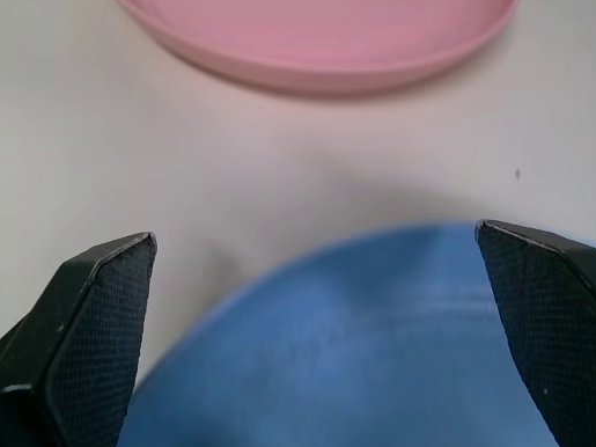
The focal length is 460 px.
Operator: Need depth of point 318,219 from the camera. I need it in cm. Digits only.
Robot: 15.0
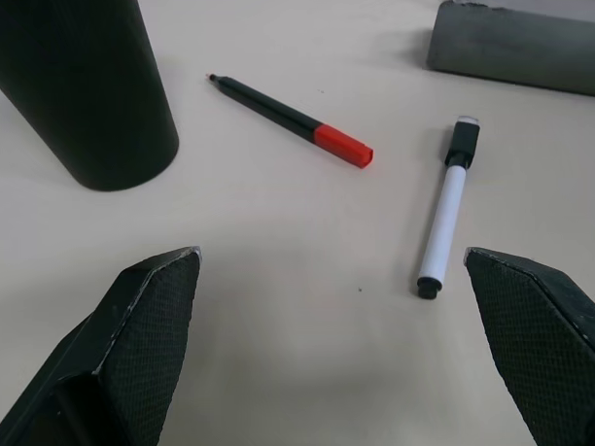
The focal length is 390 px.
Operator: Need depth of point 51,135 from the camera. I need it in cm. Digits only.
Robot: 16.4
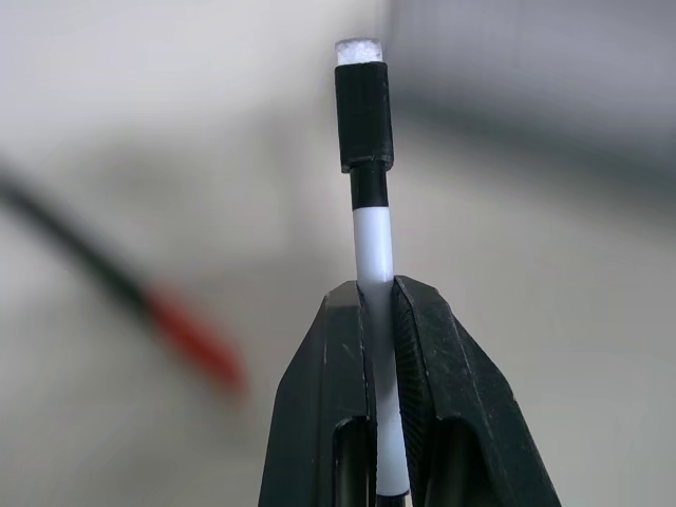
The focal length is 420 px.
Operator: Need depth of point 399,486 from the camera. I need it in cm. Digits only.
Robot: 8.7
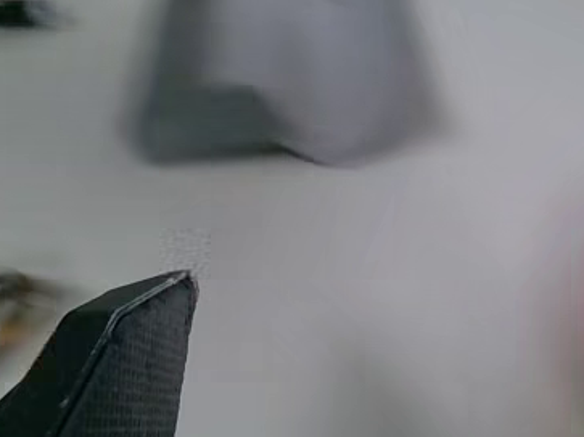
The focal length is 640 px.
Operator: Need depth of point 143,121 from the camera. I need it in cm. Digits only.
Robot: 27.8
